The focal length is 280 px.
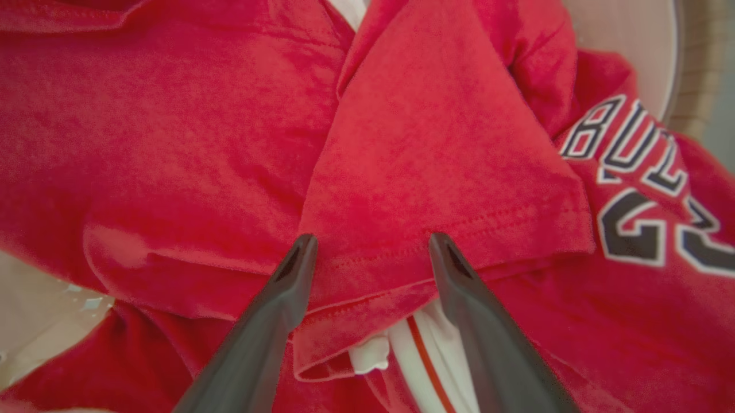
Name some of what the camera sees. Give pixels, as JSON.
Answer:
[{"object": "clothing", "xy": [431, 143]}]

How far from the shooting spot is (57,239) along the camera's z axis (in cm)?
15.0
